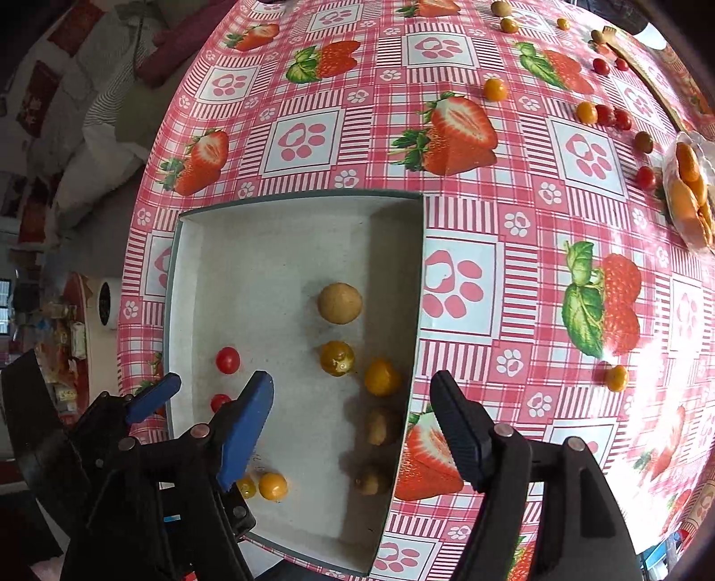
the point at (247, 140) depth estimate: 0.231 m
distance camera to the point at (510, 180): 0.159 m
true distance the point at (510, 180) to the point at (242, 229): 0.218 m
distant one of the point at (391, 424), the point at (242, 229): the point at (242, 229)
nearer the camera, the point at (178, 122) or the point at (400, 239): the point at (400, 239)
